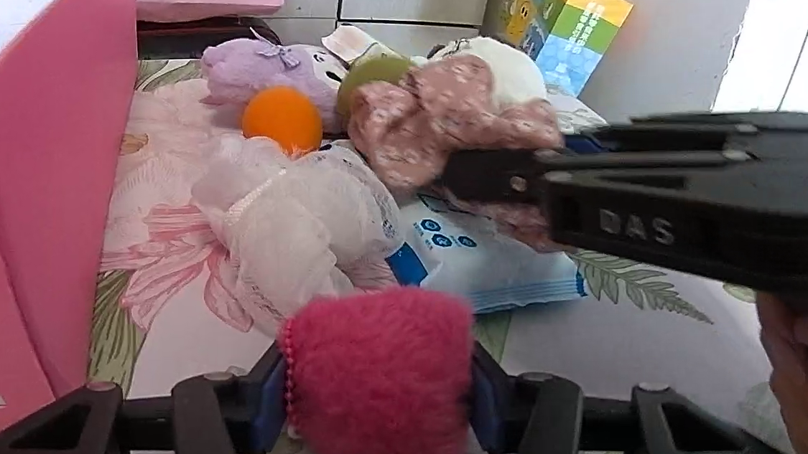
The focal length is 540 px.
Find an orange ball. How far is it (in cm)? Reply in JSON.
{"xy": [280, 113], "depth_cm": 25.3}
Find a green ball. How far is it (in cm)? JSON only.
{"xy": [384, 67], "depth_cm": 25.8}
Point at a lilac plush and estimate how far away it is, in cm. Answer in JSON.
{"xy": [240, 67], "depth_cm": 27.3}
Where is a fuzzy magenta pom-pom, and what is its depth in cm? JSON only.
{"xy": [380, 366], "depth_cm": 12.5}
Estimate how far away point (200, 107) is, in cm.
31.5
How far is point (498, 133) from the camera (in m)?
0.18
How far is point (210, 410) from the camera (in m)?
0.09
